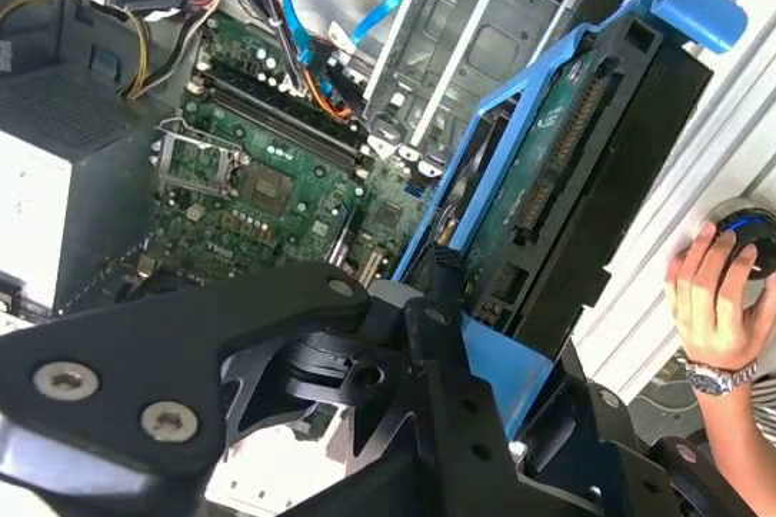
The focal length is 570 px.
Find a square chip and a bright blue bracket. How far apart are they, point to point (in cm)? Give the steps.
Square chip: pixel (267, 187), depth ≈ 51.6 cm
Bright blue bracket: pixel (706, 19), depth ≈ 11.5 cm
Gap across the image ≈ 23.2 cm
Depth gap = 51.6 − 11.5 = 40.1 cm
Distance = √(gap across the image² + depth gap²) = √(23.2² + 40.1²) = 46.3 cm
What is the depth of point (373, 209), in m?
0.52
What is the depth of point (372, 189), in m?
0.51
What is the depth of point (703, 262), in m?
0.51
